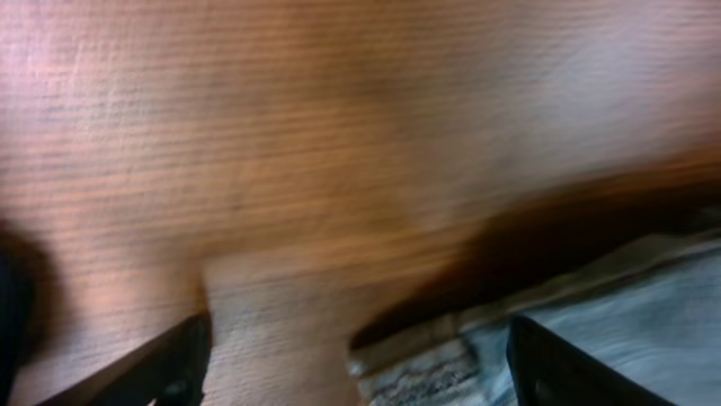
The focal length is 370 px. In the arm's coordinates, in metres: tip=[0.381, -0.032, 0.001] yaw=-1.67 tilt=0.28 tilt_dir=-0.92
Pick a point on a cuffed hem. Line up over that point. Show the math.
Cuffed hem: pixel (423, 363)
Spot straight below the gripper: (348, 303)
Gap right in the image ≈ 0.021 m
Gap up in the image ≈ -0.018 m
Image right, in the arm's axes = (cos(yaw), sin(yaw)) = (cos(-1.67), sin(-1.67)) = (-0.099, -0.995)
Image up, in the arm's axes = (-sin(yaw), cos(yaw)) = (0.995, -0.099)
Move = gap right * image right + gap up * image up = 0.021 * (-0.099, -0.995) + (-0.018) * (0.995, -0.099) = (-0.020, -0.019) m
New position = tip + move = (0.381, -0.032) + (-0.020, -0.019) = (0.361, -0.051) m
Distance to move = sqrt((-0.020)^2 + (-0.019)^2) = 0.028 m
Lined up already (within 0.02 m)? 0.028 >= 0.02, so no
